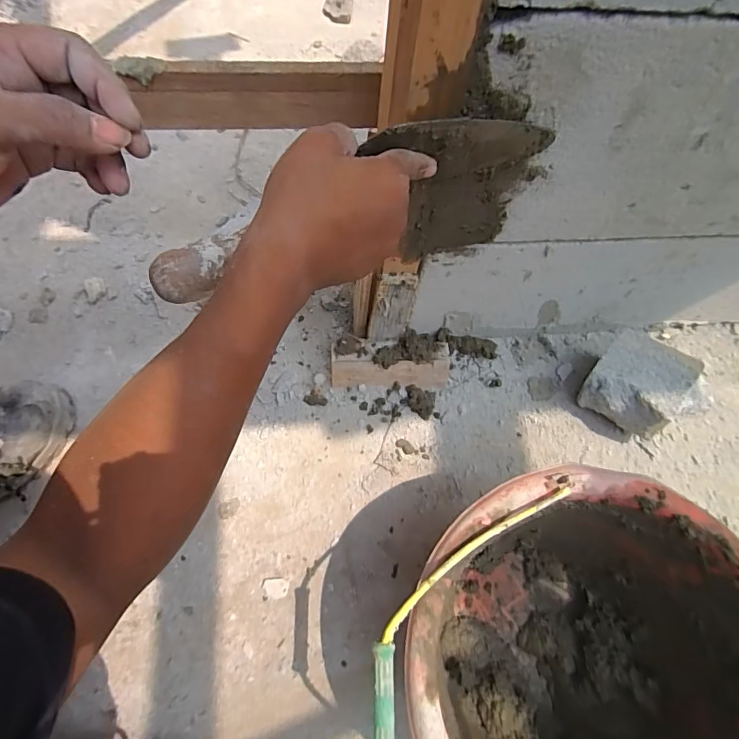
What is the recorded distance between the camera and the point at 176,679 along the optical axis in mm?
447

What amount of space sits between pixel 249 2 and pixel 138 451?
3.859 feet

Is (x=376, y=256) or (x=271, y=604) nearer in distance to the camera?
(x=376, y=256)

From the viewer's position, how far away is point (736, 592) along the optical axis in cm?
35.5

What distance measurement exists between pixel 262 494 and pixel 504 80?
0.467 metres

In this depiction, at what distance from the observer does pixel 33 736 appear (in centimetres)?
16.2

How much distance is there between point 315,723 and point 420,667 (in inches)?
8.82

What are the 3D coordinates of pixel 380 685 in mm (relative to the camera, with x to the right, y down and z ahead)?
(7, 209, 294)

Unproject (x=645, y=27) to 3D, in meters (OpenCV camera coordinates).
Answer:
(0.170, -0.211, 0.272)

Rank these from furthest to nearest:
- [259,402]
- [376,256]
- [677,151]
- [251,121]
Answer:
[259,402]
[251,121]
[677,151]
[376,256]

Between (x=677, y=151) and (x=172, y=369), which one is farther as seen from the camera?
(x=677, y=151)

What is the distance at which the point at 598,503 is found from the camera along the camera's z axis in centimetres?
38.3

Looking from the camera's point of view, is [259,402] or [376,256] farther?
[259,402]

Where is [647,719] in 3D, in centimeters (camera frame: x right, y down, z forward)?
(25.4, 32.0, 40.4)

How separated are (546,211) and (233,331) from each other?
12.64 inches

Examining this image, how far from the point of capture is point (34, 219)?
68.6 cm

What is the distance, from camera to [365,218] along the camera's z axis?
0.248 m

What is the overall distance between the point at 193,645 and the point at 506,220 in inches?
20.81

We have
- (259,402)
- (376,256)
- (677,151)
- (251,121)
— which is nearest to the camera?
(376,256)

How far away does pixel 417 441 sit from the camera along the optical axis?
0.572 meters

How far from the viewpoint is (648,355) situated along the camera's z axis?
0.546 metres

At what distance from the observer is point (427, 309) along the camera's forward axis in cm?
55.3

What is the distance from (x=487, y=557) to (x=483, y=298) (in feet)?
0.975
